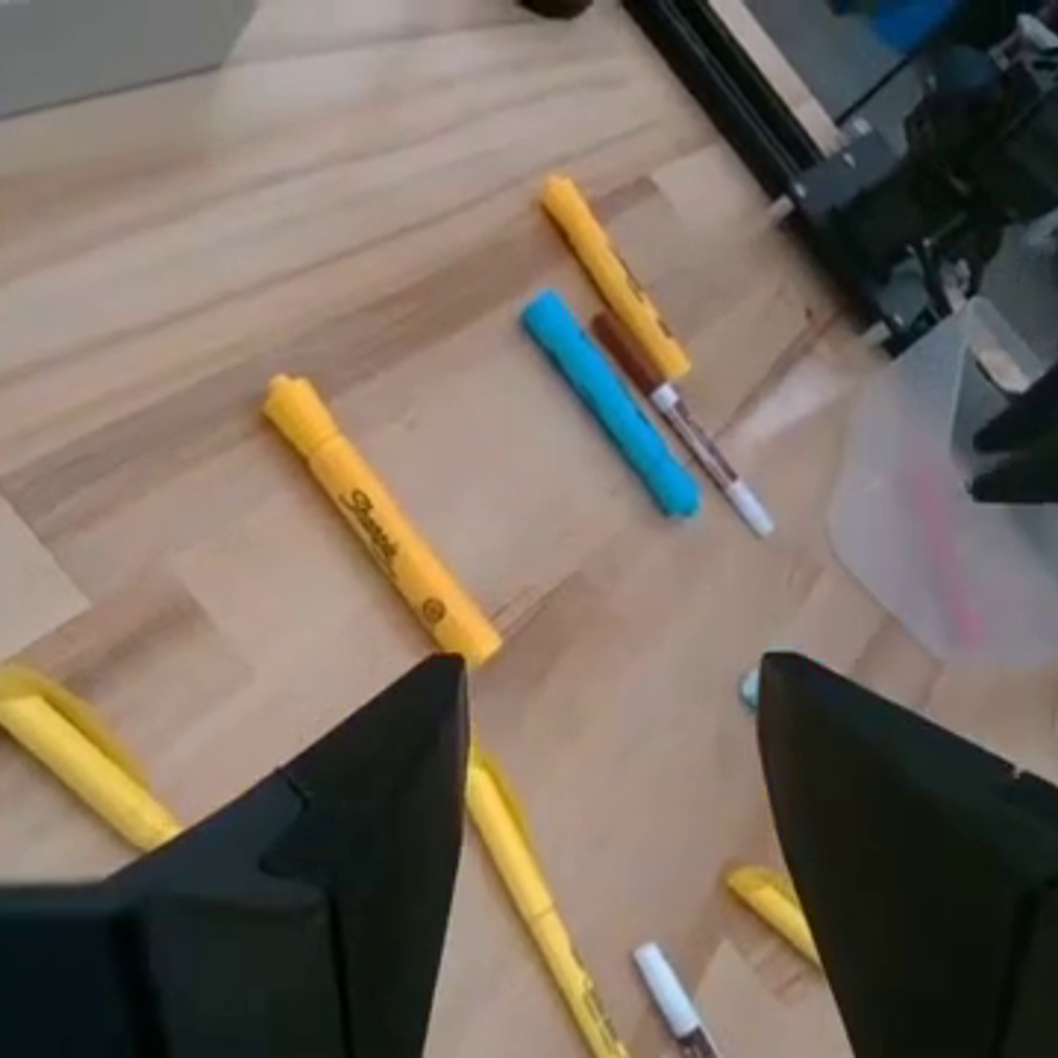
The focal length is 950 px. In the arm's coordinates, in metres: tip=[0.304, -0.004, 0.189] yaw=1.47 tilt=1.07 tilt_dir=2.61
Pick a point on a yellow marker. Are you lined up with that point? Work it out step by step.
Yellow marker: pixel (451, 615)
Where the gripper would land, going straight down: (109, 946)
Offset right in the image ≈ 0.082 m
Offset up in the image ≈ 0.113 m
Image right, in the arm's axes = (cos(yaw), sin(yaw)) = (cos(1.47), sin(1.47)) = (0.101, 0.995)
Image up, in the arm's axes = (-sin(yaw), cos(yaw)) = (-0.995, 0.101)
Move = offset right × image right + offset up × image up = 0.082 × (0.101, 0.995) + 0.113 × (-0.995, 0.101) = (-0.104, 0.093) m
New position = tip + move = (0.304, -0.004) + (-0.104, 0.093) = (0.200, 0.089) m
Distance to move = √((-0.104)² + 0.093²) = 0.140 m
Lined up (within 0.02 m)? 0.140 ≥ 0.02, so no
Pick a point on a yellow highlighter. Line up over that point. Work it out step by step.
Yellow highlighter: pixel (498, 812)
Where the gripper would land, going straight down: (109, 946)
Offset right in the image ≈ 0.108 m
Offset up in the image ≈ 0.051 m
Image right, in the arm's axes = (cos(yaw), sin(yaw)) = (cos(1.47), sin(1.47)) = (0.101, 0.995)
Image up, in the arm's axes = (-sin(yaw), cos(yaw)) = (-0.995, 0.101)
Move = offset right × image right + offset up × image up = 0.108 × (0.101, 0.995) + 0.051 × (-0.995, 0.101) = (-0.040, 0.113) m
New position = tip + move = (0.304, -0.004) + (-0.040, 0.113) = (0.264, 0.109) m
Distance to move = √((-0.040)² + 0.113²) = 0.120 m
Lined up already (within 0.02 m)? 0.120 ≥ 0.02, so no
